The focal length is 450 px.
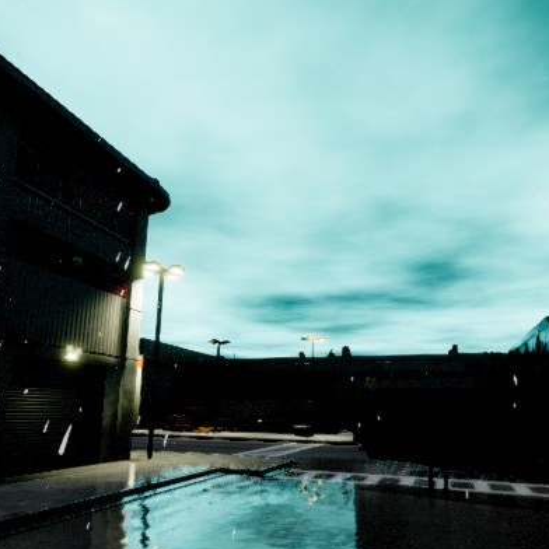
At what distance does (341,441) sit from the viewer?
121 ft

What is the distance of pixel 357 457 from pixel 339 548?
19416 mm

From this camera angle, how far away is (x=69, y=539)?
350 inches

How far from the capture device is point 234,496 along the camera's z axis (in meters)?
13.7

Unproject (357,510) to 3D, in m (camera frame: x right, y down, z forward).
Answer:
(2.38, 6.77, 11.95)

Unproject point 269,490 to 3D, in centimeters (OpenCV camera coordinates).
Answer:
(-17, 762, 1482)

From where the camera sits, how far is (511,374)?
192ft

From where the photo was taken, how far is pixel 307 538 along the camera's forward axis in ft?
30.1

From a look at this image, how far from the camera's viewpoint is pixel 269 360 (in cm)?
7096

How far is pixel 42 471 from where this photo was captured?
17166mm

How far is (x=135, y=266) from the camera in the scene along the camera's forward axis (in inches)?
923

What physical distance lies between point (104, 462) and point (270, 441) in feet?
69.0

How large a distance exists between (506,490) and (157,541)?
13065 millimetres

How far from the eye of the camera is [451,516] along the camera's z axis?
11.4 m

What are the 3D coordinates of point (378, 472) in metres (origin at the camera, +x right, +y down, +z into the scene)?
(4.89, 9.34, 19.79)
